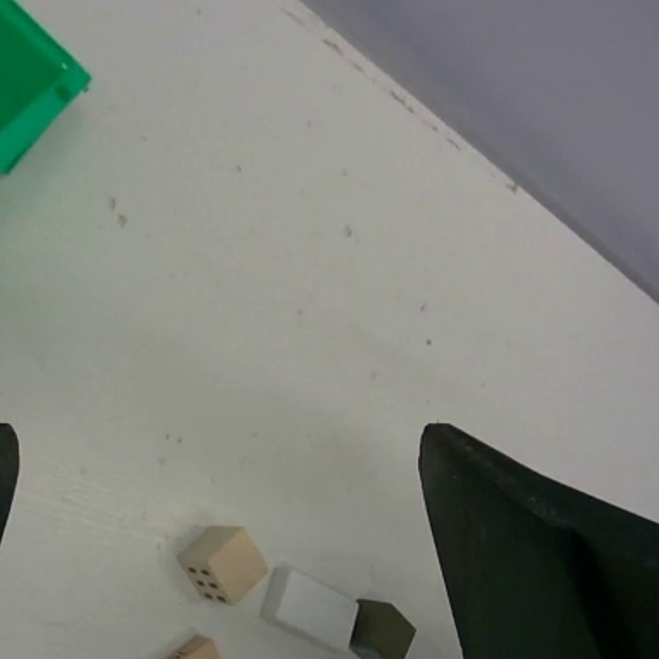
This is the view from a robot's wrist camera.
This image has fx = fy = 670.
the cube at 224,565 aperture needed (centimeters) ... 3.7
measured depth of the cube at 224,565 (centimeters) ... 34.7
